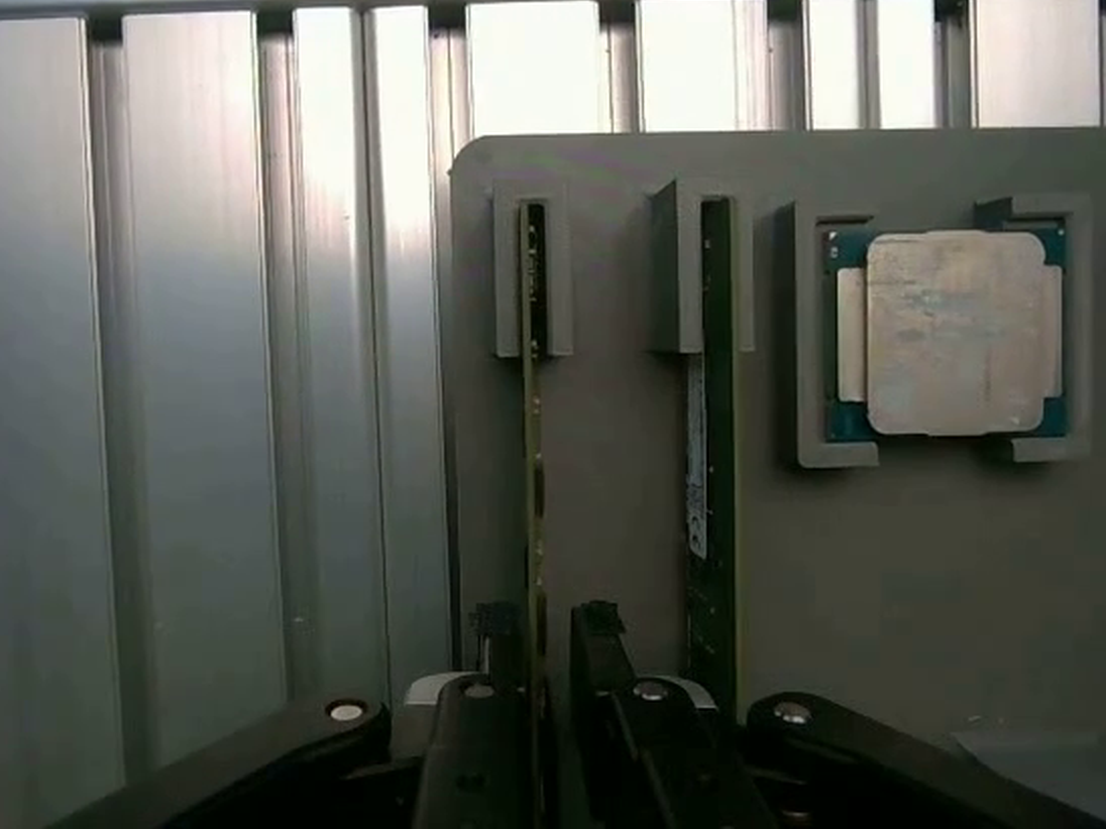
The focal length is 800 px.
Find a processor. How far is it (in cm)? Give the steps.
Position in the image: (961, 331)
Edge pixels: (835, 334), (1061, 331)
Apparent size = sqrt((1061 - 835)^2 + (334 - 331)^2) = 226 px
Actual size ≈ 4.9 cm
Depth = focal length * actual size / apparent size = 800 * 4.9 / 226 = 17.3 cm
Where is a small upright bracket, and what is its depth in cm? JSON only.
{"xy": [509, 295], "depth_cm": 16.0}
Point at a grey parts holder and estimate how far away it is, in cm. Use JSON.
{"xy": [917, 589], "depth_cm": 18.2}
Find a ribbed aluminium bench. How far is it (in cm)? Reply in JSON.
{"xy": [152, 386], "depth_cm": 18.6}
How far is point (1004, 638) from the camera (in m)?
0.183
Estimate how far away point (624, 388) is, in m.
0.180
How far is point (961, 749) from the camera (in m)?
0.183
